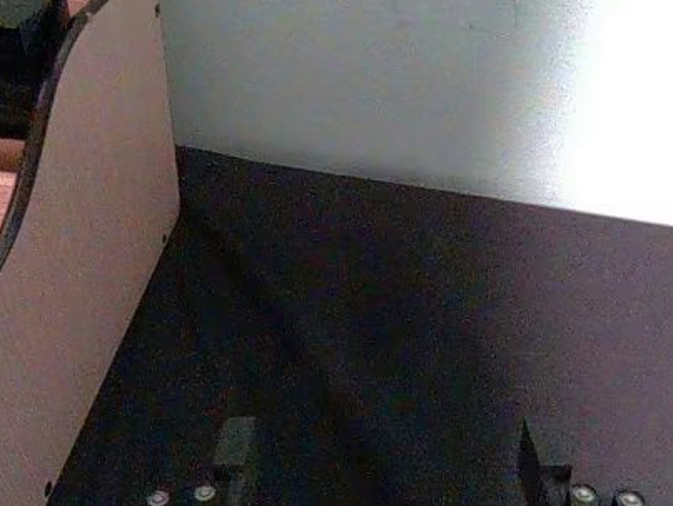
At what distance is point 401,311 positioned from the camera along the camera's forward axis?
0.312 metres

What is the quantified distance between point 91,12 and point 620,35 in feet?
0.841

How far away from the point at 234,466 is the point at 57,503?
0.418 ft

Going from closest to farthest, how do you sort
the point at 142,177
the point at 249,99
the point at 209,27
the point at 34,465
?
the point at 34,465 < the point at 142,177 < the point at 209,27 < the point at 249,99

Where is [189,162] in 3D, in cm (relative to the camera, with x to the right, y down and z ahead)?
(-8.6, -5.3, 38.6)

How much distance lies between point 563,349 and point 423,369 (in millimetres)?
70

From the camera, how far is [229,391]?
27.3 cm

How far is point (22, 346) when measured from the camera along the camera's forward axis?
0.673 feet

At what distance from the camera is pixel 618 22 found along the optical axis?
0.326 meters

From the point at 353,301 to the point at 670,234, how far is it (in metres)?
0.197

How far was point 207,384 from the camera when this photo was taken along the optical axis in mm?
276

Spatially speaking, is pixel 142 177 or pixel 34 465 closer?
pixel 34 465

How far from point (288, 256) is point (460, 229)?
0.098 metres

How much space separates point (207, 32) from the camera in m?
0.363

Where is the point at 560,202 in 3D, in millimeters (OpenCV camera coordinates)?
(139, -31, 402)

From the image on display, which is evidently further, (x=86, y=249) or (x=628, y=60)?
(x=628, y=60)

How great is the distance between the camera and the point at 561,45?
339mm

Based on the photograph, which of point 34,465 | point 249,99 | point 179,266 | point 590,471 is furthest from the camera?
point 249,99

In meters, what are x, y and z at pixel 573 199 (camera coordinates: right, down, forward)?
(0.146, -0.033, 0.399)

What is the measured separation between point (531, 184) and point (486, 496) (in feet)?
0.687

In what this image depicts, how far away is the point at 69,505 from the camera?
0.239 m

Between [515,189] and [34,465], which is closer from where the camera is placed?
[34,465]

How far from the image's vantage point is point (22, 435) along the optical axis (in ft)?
0.701
